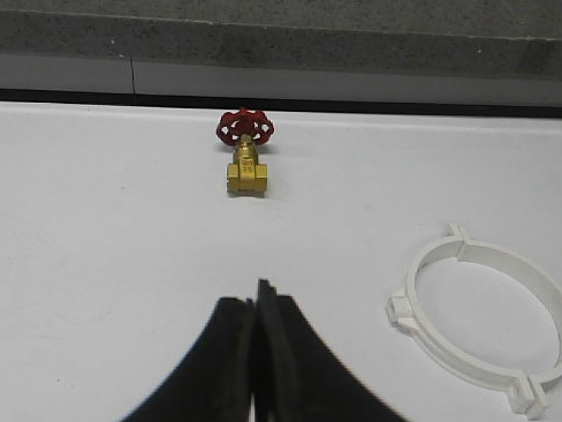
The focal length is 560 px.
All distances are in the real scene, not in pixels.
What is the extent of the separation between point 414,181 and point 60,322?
326 millimetres

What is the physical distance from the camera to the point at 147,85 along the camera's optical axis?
55.2cm

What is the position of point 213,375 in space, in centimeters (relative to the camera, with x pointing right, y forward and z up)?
(-1.1, 8.9, -2.6)

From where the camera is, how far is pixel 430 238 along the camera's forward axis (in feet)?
1.58

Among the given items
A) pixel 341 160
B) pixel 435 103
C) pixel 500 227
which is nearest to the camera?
pixel 500 227

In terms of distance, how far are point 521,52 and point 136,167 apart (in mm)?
381

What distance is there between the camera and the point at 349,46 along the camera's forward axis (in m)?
0.53

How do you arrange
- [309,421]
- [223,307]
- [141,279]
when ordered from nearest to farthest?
[309,421]
[223,307]
[141,279]

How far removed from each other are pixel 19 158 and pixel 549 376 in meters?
0.45

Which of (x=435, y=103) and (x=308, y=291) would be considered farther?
(x=435, y=103)

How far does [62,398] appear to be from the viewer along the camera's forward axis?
34.8 cm

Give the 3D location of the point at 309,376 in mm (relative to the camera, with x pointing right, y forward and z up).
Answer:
(4, 88, -25)

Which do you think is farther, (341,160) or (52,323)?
(341,160)

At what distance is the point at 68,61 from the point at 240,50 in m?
0.16

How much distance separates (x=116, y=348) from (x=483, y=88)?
0.44m

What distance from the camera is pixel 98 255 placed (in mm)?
427

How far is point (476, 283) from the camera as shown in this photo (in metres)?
0.45

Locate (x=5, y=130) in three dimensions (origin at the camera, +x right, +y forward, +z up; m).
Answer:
(-0.254, 0.512, 0.074)

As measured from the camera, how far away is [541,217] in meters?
0.51

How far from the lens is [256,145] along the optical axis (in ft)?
1.78

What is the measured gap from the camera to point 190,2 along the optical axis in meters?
0.52

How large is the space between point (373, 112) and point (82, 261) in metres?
0.34

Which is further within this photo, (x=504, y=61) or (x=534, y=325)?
(x=504, y=61)
